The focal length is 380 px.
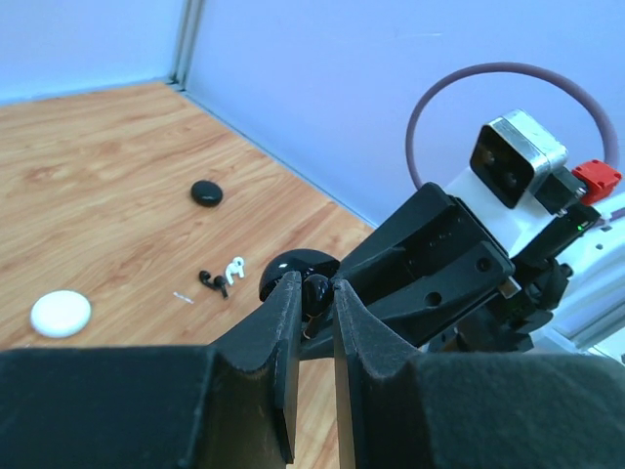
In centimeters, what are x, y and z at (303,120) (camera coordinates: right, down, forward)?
(-3.3, -24.9, 81.1)

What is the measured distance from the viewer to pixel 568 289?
1.102 ft

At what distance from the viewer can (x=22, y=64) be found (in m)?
0.58

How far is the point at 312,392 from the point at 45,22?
2.157 ft

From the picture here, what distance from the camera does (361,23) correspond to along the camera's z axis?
0.68 metres

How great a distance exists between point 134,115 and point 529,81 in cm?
67.3

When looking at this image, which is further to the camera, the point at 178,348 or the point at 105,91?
the point at 105,91

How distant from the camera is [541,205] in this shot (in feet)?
0.70

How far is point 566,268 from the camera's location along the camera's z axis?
0.33 meters

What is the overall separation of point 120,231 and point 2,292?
143mm

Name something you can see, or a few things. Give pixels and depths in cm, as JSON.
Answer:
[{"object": "black earbud", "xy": [317, 292], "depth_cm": 14.5}]

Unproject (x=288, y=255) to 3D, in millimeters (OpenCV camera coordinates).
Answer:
(-15, 9, 193)

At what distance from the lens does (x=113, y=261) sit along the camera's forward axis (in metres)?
0.45

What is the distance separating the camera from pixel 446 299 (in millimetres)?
207

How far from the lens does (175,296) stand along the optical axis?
0.45 m

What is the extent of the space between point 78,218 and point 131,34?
434 mm

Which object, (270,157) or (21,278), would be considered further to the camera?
(270,157)

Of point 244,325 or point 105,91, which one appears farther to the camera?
point 105,91
